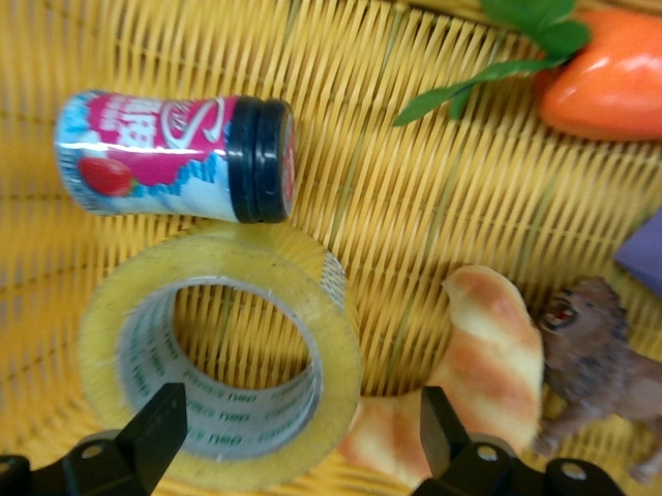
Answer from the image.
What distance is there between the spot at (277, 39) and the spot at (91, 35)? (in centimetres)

7.7 cm.

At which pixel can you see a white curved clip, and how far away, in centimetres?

No white curved clip in view, so I can't say.

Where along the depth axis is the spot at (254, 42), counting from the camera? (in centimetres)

17.0 cm.

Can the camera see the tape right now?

Yes.

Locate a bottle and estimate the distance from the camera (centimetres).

(176, 155), 13.8 cm

